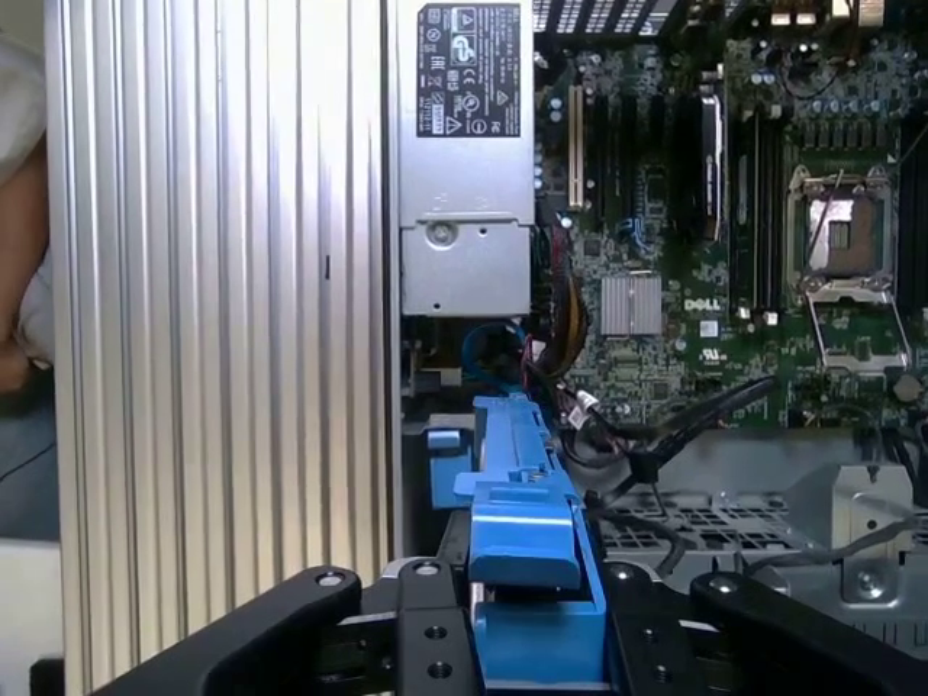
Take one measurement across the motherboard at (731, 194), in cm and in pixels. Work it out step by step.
True span: about 27.7 cm
Edge pixels: (731, 36), (731, 425)
Span in the image = 425 - 36 = 389 px
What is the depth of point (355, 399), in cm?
44.7
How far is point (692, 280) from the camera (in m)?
0.418
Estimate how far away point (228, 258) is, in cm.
44.3
